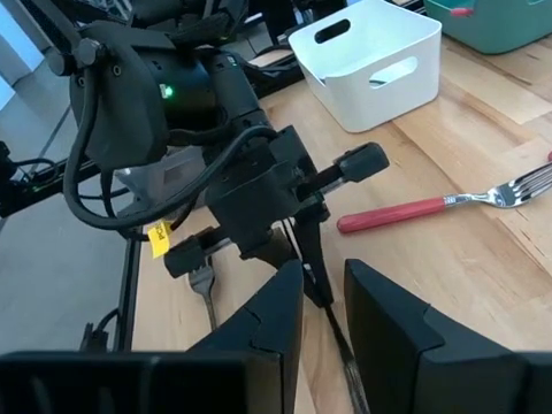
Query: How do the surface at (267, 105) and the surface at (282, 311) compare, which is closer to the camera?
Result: the surface at (282, 311)
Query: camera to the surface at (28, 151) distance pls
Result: 3454 mm
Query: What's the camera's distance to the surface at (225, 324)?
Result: 68 mm
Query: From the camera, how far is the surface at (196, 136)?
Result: 236 mm
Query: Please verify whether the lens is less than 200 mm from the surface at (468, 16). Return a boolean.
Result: false
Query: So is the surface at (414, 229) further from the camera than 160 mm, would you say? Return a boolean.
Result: true
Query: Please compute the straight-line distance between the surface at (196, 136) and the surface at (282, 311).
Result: 183 mm
